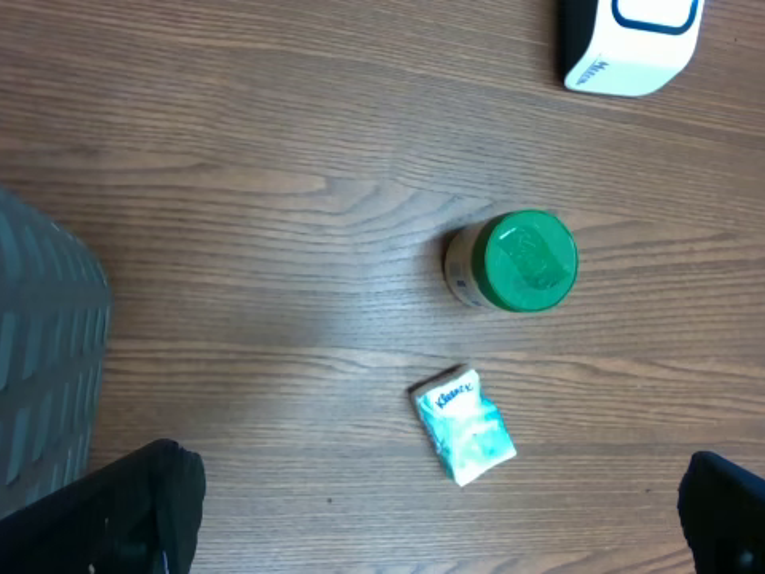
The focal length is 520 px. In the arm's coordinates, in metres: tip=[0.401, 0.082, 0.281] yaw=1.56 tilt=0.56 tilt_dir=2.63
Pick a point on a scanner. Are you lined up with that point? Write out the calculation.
Scanner: pixel (628, 40)
Going straight down, the gripper lands at: (317, 344)
Offset right in the image: about 0.211 m
Offset up in the image: about 0.222 m
Image right, in the arm's axes = (cos(yaw), sin(yaw)) = (cos(1.56), sin(1.56)) = (0.011, 1.000)
Image up, in the arm's axes = (-sin(yaw), cos(yaw)) = (-1.000, 0.011)
Move = offset right * image right + offset up * image up = 0.211 * (0.011, 1.000) + 0.222 * (-1.000, 0.011) = (-0.220, 0.213) m
New position = tip + move = (0.401, 0.082) + (-0.220, 0.213) = (0.181, 0.295) m
Distance to move = sqrt((-0.220)^2 + 0.213^2) = 0.306 m
Lined up (within 0.02 m)? 0.306 >= 0.02, so no
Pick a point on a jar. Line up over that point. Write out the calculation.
Jar: pixel (517, 263)
Going straight down, the gripper lands at: (317, 344)
Offset right in the image: about 0.113 m
Offset up in the image: about 0.055 m
Image right, in the arm's axes = (cos(yaw), sin(yaw)) = (cos(1.56), sin(1.56)) = (0.011, 1.000)
Image up, in the arm's axes = (-sin(yaw), cos(yaw)) = (-1.000, 0.011)
Move = offset right * image right + offset up * image up = 0.113 * (0.011, 1.000) + 0.055 * (-1.000, 0.011) = (-0.054, 0.114) m
New position = tip + move = (0.401, 0.082) + (-0.054, 0.114) = (0.347, 0.196) m
Distance to move = sqrt((-0.054)^2 + 0.114^2) = 0.126 m
Lined up before the move (within 0.02 m)? 0.126 >= 0.02, so no
